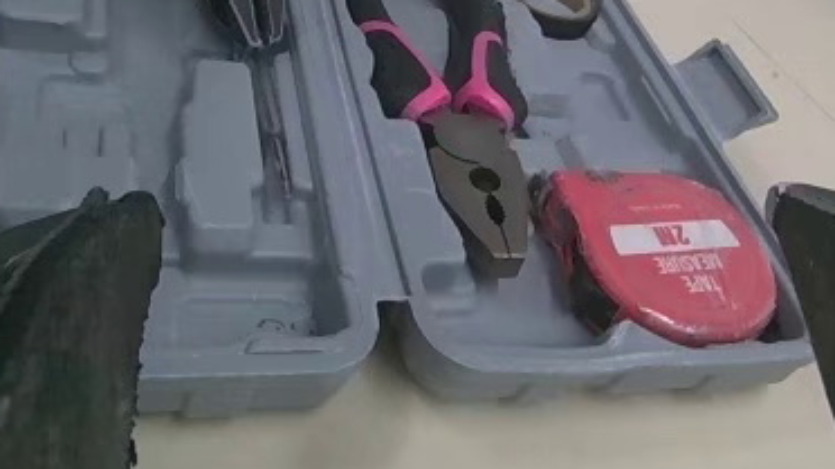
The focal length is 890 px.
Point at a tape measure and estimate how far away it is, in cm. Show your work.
Pixel: (656, 250)
Edge pixels: (560, 256), (771, 261)
Size in the image = √((771 − 560)² + (261 − 256)²) = 211 px
Real size ≈ 5.9 cm
Depth = focal length × real size ÷ size in the image = 890 × 5.9 ÷ 211 = 24.9 cm
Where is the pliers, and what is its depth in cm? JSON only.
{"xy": [465, 108], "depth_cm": 26.6}
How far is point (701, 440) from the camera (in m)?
0.220
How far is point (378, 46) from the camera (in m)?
0.273
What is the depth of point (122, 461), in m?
0.085
